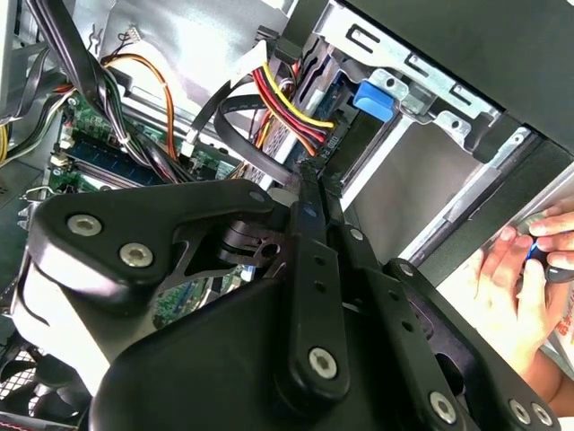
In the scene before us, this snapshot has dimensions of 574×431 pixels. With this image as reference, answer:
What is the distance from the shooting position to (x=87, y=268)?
0.210 ft

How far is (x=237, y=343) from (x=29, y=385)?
35.6 centimetres

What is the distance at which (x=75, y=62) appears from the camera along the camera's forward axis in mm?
169

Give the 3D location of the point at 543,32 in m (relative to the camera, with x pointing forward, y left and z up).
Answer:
(0.120, -0.088, 0.062)

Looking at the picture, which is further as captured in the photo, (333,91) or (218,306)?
(333,91)

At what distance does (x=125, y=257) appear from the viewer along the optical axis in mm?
68

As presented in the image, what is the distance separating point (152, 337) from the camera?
63 millimetres

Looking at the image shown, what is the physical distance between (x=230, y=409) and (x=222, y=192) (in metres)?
0.062

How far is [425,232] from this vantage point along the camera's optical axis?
0.176m

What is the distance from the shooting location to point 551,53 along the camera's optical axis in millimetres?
124

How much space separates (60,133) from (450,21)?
0.307 meters

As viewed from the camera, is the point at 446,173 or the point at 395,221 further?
the point at 395,221

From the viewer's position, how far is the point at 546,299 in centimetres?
36.1

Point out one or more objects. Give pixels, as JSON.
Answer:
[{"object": "black flat disk wire", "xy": [229, 136]}]

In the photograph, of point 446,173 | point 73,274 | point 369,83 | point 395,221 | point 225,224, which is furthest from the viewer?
point 395,221

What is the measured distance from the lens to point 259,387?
0.062 m

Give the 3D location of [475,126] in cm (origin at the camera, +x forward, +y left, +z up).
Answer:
(15.0, -8.1, 3.7)

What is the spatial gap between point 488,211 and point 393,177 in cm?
10.9
